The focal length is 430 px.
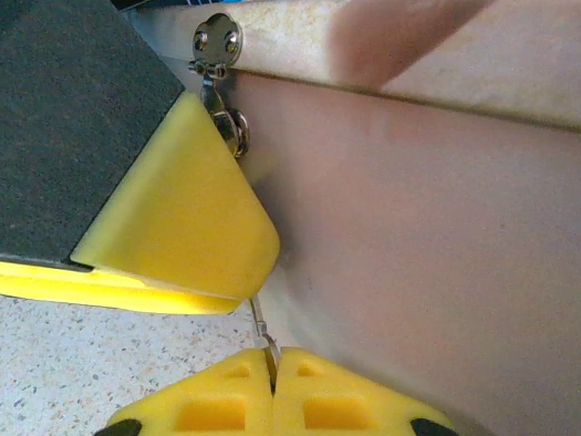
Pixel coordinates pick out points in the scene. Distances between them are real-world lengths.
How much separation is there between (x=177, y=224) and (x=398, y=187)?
3.8 cm

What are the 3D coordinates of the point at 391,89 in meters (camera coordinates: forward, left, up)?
(0.067, -0.015, 0.020)

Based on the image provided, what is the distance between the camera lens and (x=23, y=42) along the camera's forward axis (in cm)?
6.8

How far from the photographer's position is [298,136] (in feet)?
0.290

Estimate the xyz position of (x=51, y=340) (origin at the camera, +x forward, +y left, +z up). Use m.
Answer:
(0.262, 0.149, -0.076)

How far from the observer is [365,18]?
0.219 ft

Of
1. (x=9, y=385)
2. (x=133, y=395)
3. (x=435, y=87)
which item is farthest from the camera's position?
(x=9, y=385)

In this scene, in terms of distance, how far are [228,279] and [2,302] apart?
295mm

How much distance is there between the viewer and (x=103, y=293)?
101mm

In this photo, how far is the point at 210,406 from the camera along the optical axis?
72mm

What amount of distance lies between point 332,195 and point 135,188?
0.037 metres

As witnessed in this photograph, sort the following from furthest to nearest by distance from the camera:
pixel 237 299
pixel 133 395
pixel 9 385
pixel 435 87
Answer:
pixel 9 385 → pixel 133 395 → pixel 237 299 → pixel 435 87

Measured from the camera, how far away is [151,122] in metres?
0.073

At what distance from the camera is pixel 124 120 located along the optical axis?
0.071 meters

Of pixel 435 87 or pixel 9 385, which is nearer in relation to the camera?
pixel 435 87

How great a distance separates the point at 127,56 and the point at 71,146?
0.063 feet

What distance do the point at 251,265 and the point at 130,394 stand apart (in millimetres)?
172

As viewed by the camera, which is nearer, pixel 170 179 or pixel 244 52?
pixel 170 179

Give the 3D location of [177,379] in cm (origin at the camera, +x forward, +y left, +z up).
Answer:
(22.0, 5.8, -8.3)

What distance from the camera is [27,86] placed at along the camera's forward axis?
0.218 ft

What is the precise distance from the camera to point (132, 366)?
23.3cm
